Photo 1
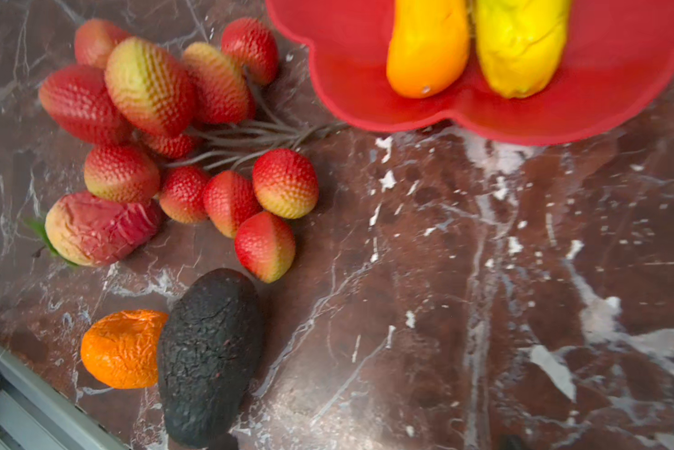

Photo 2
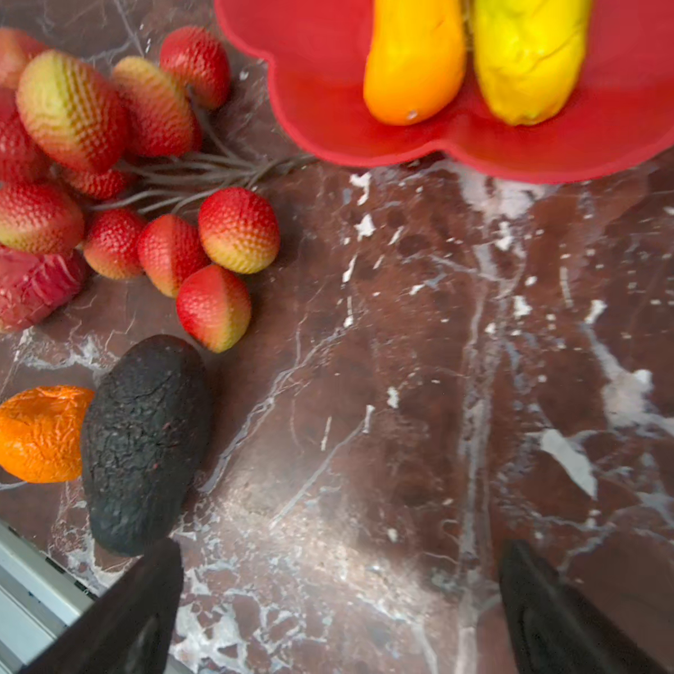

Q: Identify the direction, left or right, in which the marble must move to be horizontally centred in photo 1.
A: left
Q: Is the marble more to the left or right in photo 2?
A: right
